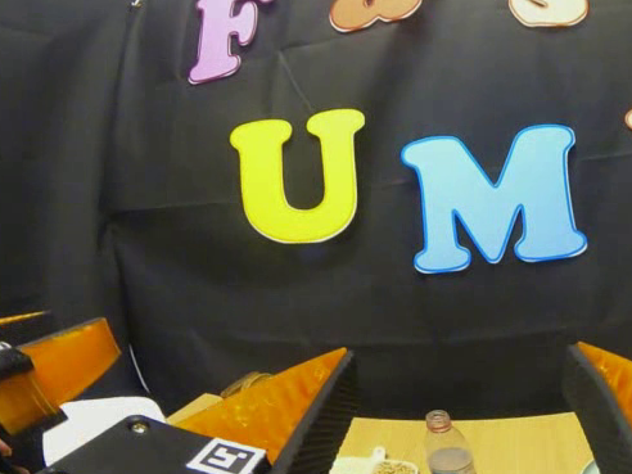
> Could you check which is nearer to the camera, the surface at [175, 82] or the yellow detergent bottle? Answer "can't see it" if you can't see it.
can't see it
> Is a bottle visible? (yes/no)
Yes
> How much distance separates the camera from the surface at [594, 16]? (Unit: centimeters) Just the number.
62.8
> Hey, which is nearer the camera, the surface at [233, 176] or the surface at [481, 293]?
surface at [481, 293]
